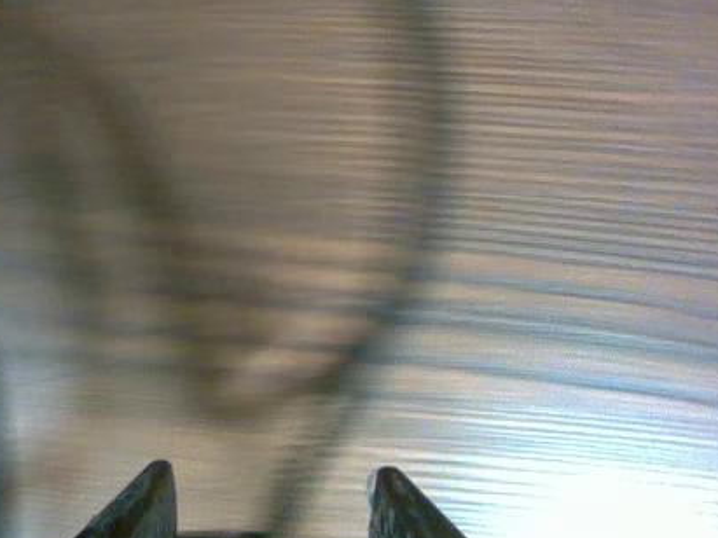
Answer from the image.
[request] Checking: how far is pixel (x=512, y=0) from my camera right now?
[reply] 13.5 cm, roughly.
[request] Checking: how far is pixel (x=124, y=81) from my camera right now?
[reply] 13.0 cm, roughly.
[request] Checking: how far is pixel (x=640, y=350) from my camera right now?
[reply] 14.1 cm, roughly.
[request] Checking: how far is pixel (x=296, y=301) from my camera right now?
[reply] 13.5 cm, roughly.
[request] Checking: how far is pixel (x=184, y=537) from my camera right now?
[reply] 13.6 cm, roughly.
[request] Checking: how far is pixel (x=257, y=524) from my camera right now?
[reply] 13.7 cm, roughly.
